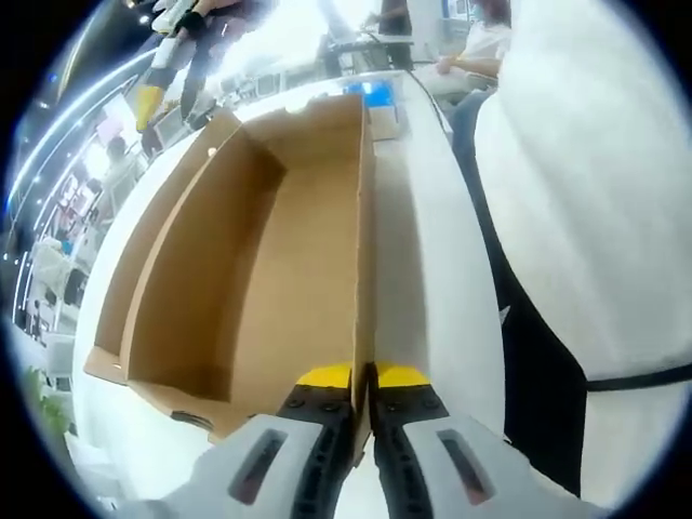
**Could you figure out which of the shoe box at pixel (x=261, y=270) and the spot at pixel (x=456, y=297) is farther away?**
The shoe box at pixel (x=261, y=270).

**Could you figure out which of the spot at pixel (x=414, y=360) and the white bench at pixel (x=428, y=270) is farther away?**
The white bench at pixel (x=428, y=270).

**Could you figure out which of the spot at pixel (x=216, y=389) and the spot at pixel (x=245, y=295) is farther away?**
The spot at pixel (x=245, y=295).

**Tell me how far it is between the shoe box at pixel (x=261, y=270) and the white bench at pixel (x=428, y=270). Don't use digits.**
Fifteen centimetres.

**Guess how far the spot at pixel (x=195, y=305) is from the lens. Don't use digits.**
Fifteen centimetres.

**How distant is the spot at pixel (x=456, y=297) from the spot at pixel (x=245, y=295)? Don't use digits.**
Eighteen centimetres.

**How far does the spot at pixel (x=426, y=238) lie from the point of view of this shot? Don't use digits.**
Twenty centimetres.

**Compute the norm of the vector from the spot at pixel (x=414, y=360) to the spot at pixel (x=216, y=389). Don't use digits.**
Seventeen centimetres.

